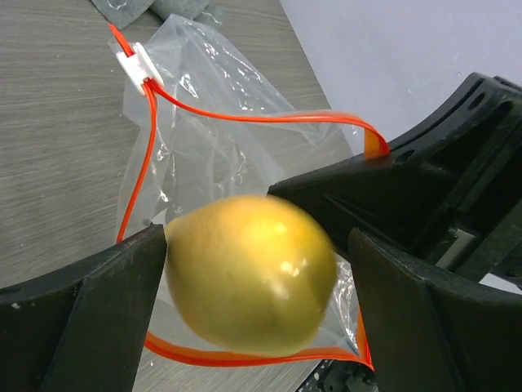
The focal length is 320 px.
lateral correction for the bag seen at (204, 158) - Left
the bag depth value - 40.8 centimetres
